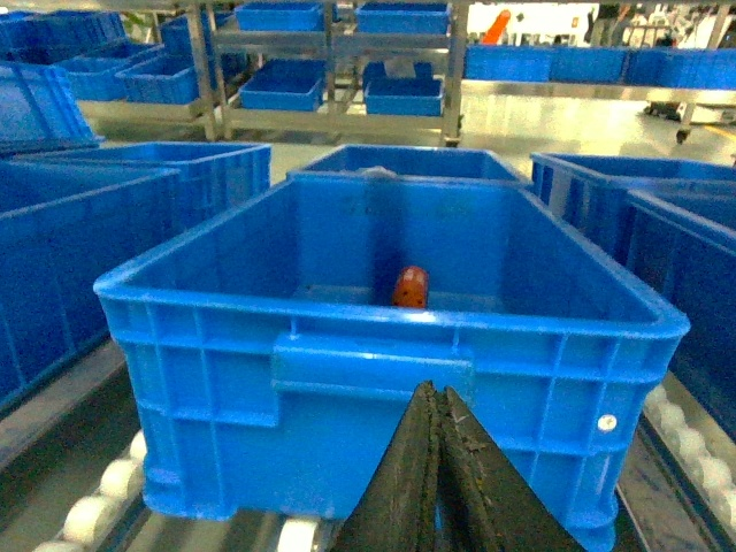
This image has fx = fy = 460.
[INFO] the spot at (592, 314) range from camera: 33.9cm.
[INFO] the small orange cylinder located at (411, 288) range from camera: 60.9cm.
[INFO] the spot at (175, 330) range from camera: 25.8cm.
[INFO] the spot at (392, 388) range from camera: 24.1cm.
[INFO] the spot at (181, 377) range from camera: 27.1cm.
[INFO] the spot at (94, 355) range from camera: 46.3cm.
[INFO] 3D dist the spot at (175, 330) to the small orange cylinder located at (411, 288): 38.6cm.
[INFO] camera depth of the spot at (175, 492): 30.9cm.
